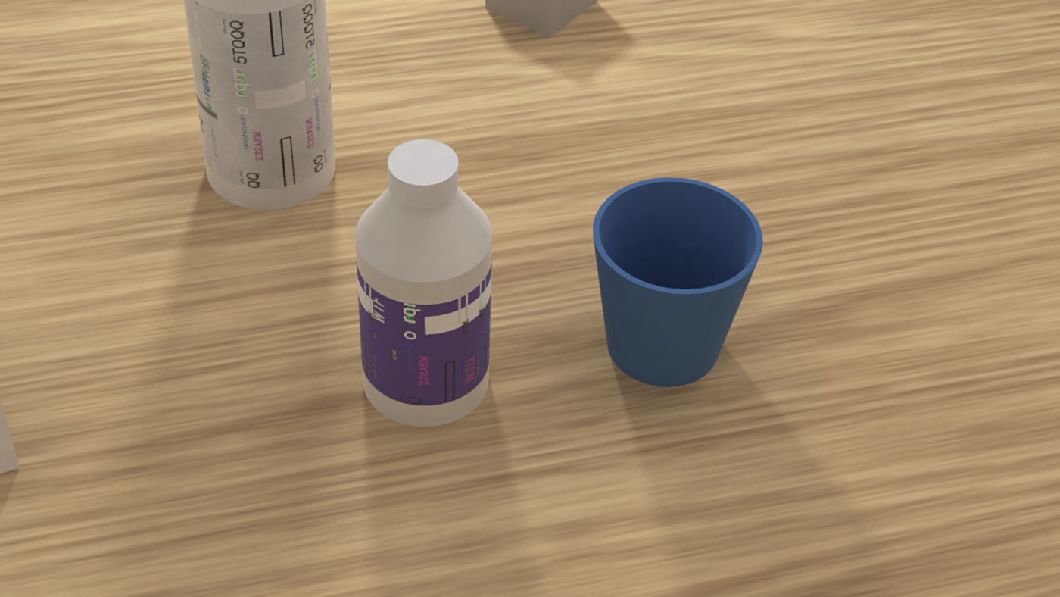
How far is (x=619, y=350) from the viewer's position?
0.81 metres

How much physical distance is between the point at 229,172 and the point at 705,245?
0.25 meters

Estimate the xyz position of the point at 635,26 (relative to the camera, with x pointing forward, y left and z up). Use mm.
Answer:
(1024, -64, 165)

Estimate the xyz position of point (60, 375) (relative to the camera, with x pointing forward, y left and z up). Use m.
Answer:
(0.811, 0.225, -0.037)

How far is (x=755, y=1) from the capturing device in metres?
1.05

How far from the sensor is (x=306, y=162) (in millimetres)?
886

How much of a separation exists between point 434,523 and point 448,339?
83 millimetres

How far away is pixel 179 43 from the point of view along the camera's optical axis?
997 mm

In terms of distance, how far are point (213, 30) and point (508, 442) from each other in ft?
0.80

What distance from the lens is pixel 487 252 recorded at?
0.74 m

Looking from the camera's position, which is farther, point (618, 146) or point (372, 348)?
point (618, 146)

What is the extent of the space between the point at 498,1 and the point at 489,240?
316 millimetres

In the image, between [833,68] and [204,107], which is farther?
[833,68]

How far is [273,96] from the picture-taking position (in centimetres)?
84.6

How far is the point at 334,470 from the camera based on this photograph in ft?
2.55

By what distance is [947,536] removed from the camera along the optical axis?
2.499 feet

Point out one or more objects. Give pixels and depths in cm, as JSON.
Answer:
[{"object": "bottle", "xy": [424, 291], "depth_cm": 73.2}]

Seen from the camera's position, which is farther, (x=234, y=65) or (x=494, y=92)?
(x=494, y=92)
